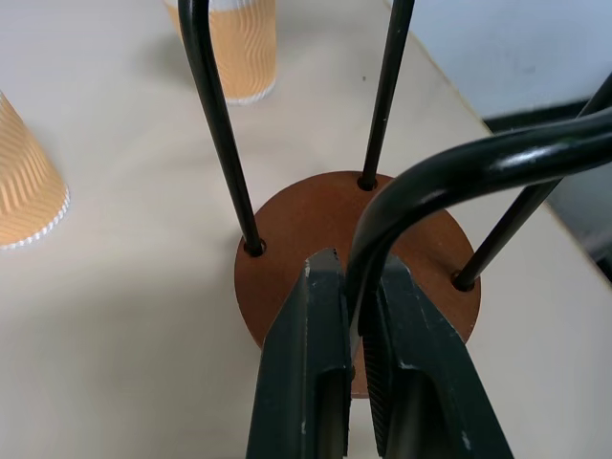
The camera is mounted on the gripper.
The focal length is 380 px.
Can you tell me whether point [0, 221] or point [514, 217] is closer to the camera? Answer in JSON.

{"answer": "point [514, 217]"}

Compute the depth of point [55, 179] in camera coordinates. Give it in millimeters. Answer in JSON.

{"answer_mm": 212}

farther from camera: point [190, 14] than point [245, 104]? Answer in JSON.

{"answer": false}

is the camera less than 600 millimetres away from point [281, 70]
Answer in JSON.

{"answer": true}

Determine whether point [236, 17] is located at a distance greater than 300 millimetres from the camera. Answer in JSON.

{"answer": false}

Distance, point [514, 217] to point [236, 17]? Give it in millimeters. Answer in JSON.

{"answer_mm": 186}

